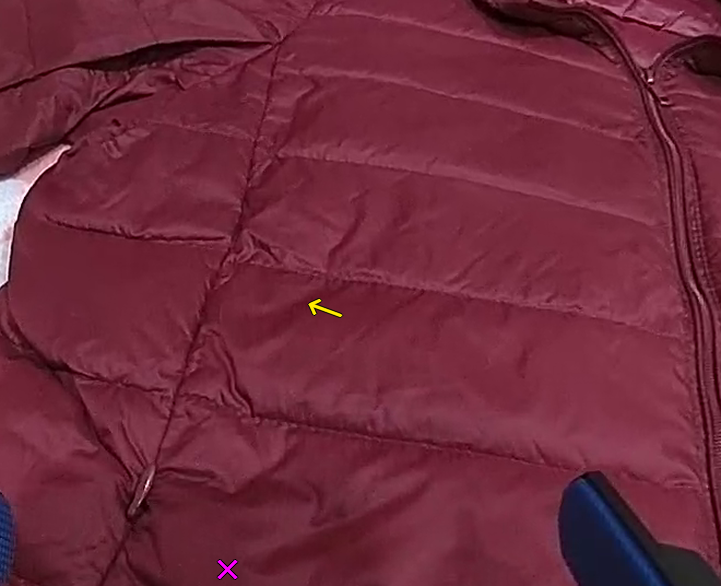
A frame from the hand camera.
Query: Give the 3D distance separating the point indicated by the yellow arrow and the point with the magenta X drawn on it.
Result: They're about 0.087 m apart.
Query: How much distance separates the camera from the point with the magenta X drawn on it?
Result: I'd estimate 0.152 m.
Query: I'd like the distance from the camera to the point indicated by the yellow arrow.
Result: About 0.209 m.
